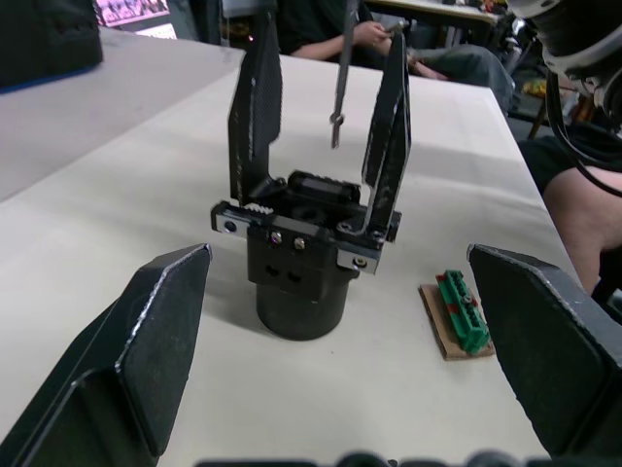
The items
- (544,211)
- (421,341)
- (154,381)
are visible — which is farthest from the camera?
(544,211)

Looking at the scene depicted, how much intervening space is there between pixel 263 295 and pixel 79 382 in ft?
0.432

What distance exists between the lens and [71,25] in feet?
1.430

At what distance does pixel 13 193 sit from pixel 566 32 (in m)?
0.407

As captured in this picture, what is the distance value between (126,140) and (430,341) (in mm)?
324

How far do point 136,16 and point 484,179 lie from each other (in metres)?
0.849

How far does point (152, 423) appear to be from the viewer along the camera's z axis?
0.065 m

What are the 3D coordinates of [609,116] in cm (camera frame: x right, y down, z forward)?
(21.8, -8.2, 26.7)

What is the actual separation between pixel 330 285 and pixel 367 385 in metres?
0.053

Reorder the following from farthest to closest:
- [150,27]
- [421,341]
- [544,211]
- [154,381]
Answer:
[150,27]
[544,211]
[421,341]
[154,381]

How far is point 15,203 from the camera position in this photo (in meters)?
0.268

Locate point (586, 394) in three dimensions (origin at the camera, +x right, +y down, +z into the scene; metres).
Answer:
(0.046, 0.027, 0.060)

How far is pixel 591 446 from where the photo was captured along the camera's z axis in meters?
0.061

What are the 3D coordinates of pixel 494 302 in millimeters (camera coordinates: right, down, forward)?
(44, 17, 89)

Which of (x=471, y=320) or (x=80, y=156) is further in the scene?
(x=80, y=156)

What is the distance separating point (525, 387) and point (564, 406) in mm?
11

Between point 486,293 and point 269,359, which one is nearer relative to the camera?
point 486,293

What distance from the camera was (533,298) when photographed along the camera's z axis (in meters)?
0.074

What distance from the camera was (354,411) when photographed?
163 mm

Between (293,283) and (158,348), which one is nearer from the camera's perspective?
(158,348)

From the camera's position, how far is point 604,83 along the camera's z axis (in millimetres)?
257

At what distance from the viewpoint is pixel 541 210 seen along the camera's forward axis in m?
0.312

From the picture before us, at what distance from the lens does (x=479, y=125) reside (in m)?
0.469
